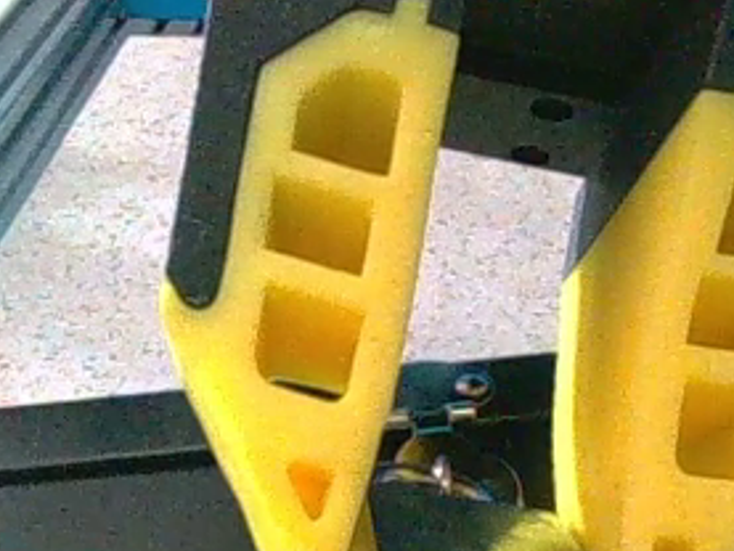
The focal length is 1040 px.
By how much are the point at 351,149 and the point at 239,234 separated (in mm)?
16

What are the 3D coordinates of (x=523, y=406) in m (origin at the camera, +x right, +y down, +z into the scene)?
(0.026, 0.022, 0.173)

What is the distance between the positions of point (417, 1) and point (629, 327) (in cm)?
4.2

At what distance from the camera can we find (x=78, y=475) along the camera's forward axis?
16.8 cm

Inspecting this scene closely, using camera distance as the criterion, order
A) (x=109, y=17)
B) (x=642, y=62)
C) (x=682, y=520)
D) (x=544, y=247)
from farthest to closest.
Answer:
(x=109, y=17)
(x=544, y=247)
(x=642, y=62)
(x=682, y=520)

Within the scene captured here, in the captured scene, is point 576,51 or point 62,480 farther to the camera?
point 62,480

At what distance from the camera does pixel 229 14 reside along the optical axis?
0.11 m

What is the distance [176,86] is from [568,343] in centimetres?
51.9

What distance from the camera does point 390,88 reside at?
10.9cm

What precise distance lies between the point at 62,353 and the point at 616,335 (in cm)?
36.9

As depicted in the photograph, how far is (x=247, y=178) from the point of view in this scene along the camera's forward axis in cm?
10.8

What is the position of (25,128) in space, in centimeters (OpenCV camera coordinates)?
(-19.4, -8.3, 60.1)

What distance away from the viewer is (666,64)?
127 mm

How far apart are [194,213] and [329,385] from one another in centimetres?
2.4

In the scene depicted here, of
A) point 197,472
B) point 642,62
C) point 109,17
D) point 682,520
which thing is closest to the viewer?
point 682,520

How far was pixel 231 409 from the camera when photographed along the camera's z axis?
0.11 metres

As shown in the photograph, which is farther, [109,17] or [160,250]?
[109,17]

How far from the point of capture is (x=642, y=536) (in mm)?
107

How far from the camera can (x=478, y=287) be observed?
0.47 meters

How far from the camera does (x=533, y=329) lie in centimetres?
44.4

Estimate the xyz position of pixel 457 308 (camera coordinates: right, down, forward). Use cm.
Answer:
(4.0, 1.5, 45.9)

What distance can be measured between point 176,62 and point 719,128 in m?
0.58

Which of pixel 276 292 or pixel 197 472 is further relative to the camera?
pixel 197 472
